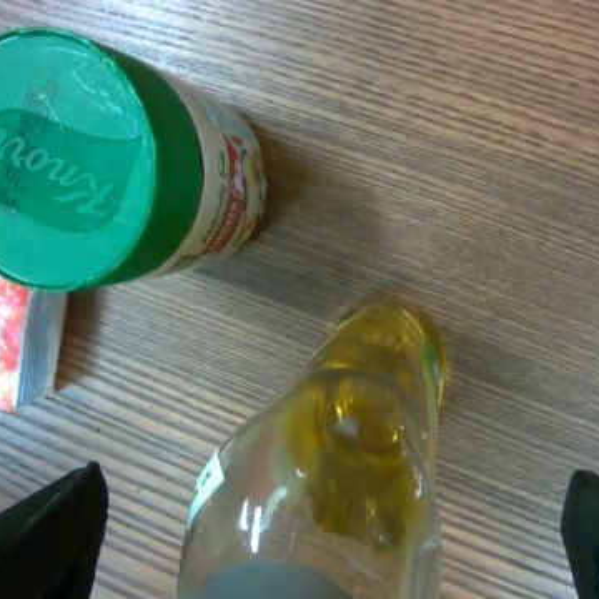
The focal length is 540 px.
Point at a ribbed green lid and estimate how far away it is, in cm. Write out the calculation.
Pixel: (67, 148)
Endpoints: (68, 34), (68, 288)
Apparent size = 288 - 34 = 254 px
Real size ≈ 6.2 cm
Depth = focal length · real size / apparent size = 540 · 6.2 / 254 = 13.2 cm
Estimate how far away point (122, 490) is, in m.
0.25
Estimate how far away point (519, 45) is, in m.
0.18
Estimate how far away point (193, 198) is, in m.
0.15
